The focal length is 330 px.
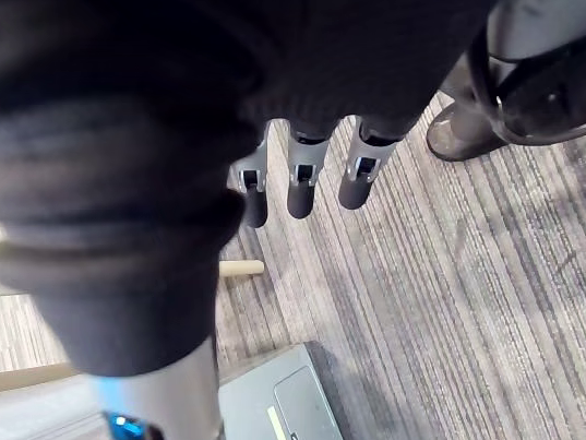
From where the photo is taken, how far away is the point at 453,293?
0.442 m

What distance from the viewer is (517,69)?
16.3 cm

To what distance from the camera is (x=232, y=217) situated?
0.207ft

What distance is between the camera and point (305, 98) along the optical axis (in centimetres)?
7.2

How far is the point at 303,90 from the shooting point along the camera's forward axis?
69 mm

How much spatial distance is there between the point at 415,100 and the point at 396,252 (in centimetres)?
42.0

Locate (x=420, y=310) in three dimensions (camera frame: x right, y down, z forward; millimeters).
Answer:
(178, 127, 461)

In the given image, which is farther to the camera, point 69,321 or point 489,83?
point 489,83

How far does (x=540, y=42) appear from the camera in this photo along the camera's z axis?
0.478 feet

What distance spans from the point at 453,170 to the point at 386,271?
16.2 centimetres

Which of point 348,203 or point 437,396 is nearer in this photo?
point 348,203

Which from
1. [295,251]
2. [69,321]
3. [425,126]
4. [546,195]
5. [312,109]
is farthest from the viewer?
[295,251]

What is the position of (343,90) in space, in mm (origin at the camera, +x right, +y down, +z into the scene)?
(11, -27, 73)

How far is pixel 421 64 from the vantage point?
0.240 feet

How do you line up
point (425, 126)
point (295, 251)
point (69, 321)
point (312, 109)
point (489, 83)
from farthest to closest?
1. point (295, 251)
2. point (425, 126)
3. point (489, 83)
4. point (312, 109)
5. point (69, 321)

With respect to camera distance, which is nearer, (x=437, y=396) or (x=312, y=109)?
(x=312, y=109)

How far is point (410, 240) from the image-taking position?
0.471m

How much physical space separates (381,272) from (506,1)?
0.395m

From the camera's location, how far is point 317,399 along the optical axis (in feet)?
1.690

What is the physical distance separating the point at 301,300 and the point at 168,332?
51.6 cm

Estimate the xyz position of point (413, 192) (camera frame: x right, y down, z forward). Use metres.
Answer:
(0.167, -0.037, 0.471)

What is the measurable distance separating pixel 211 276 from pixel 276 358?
472mm

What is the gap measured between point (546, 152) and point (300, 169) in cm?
38.8
